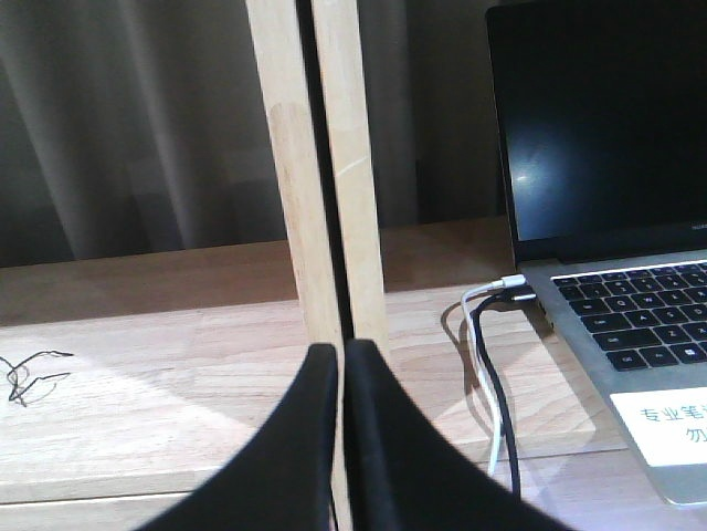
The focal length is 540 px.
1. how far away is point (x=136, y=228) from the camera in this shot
66.8cm
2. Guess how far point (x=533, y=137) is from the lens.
44.5cm
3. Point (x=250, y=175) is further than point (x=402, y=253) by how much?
10.6cm
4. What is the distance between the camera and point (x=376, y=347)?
11.0cm
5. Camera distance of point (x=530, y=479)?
29.7cm
